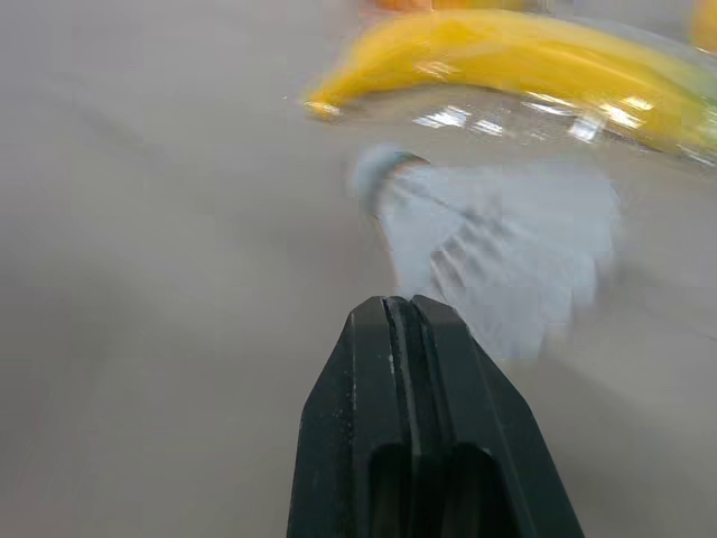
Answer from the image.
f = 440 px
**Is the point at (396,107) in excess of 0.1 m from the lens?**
Yes

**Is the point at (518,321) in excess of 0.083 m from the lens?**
Yes

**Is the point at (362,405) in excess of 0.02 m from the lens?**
Yes

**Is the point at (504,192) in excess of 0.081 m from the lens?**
Yes

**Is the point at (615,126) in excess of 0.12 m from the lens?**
Yes

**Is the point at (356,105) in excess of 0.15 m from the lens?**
Yes

